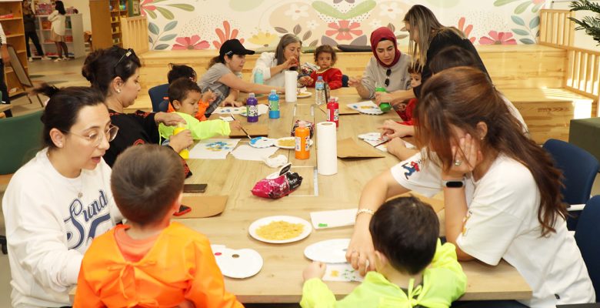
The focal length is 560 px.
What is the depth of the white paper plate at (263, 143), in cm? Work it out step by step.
Opposite edges: (249, 142), (275, 142)
Real size ≈ 14.3 cm
Size in the image = 275 - 249 = 26 px
Distance from the camera = focal length × real size / size in the image = 560 × 14.3 / 26 = 308.0 cm
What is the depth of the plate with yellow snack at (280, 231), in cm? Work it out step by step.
Opposite edges: (248, 229), (312, 229)
Real size ≈ 21.4 cm
Size in the image = 312 - 248 = 64 px
Distance from the camera = focal length × real size / size in the image = 560 × 21.4 / 64 = 187.2 cm
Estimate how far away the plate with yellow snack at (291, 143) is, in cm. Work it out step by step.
Opposite edges: (274, 142), (313, 142)
Real size ≈ 20.9 cm
Size in the image = 313 - 274 = 39 px
Distance from the camera = focal length × real size / size in the image = 560 × 20.9 / 39 = 300.1 cm
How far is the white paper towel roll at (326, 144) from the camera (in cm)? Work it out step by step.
Opposite edges: (326, 121), (327, 175)
Real size ≈ 23.8 cm
Size in the image = √((327 - 326)² + (175 - 121)²) = 54 px
Distance from the camera = focal length × real size / size in the image = 560 × 23.8 / 54 = 246.8 cm
